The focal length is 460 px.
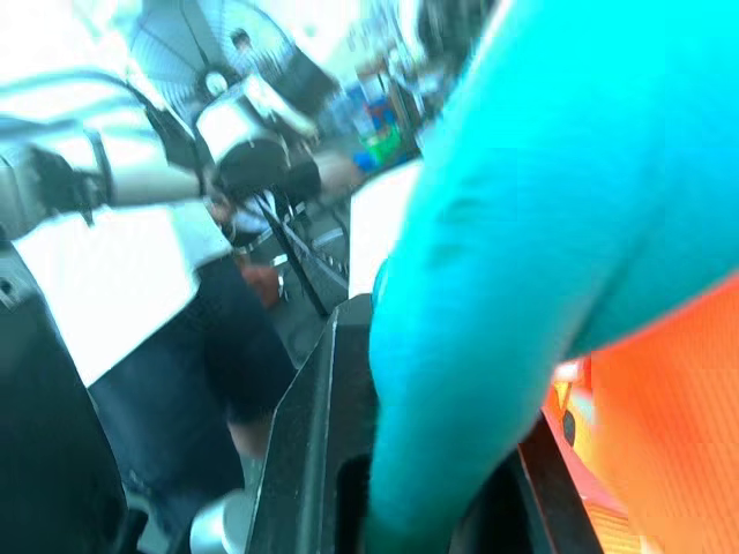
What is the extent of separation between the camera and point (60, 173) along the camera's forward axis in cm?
31.6

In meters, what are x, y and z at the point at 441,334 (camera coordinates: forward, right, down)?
(0.052, 0.009, 0.007)

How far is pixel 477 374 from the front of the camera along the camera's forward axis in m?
0.052

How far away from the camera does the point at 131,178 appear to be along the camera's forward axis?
1.147 ft

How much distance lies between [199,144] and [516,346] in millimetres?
367

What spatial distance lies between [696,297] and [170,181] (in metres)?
0.379

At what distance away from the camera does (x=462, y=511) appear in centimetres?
6.1

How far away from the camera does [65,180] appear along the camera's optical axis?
0.319 m

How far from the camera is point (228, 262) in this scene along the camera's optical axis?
845mm

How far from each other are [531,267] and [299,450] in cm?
3.7

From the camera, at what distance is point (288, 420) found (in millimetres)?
65

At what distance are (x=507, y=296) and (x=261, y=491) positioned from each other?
0.129 feet

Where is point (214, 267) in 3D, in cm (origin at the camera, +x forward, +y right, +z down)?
(81.1, -26.7, -1.7)

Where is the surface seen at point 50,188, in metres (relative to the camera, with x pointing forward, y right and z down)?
(0.312, -0.217, -0.061)

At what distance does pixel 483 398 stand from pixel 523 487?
0.014 metres

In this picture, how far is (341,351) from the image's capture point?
6.8 centimetres

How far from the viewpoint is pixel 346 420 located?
0.193ft
